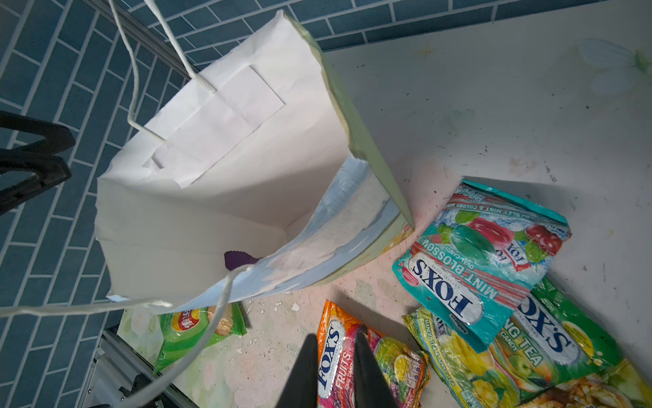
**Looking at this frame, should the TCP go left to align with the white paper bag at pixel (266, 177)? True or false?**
true

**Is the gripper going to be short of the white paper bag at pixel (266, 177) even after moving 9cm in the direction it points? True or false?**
true

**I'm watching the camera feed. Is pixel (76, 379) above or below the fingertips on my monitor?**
below

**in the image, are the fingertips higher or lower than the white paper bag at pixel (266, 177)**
lower

